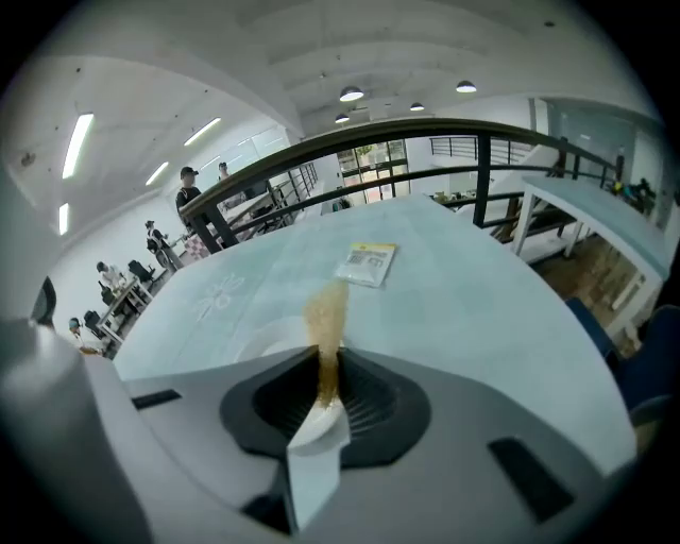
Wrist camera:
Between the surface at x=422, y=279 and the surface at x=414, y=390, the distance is 19 centimeters.
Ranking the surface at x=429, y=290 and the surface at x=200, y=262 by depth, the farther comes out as the surface at x=200, y=262.
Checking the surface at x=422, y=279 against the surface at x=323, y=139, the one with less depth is the surface at x=422, y=279.
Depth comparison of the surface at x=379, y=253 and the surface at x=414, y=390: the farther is the surface at x=379, y=253.
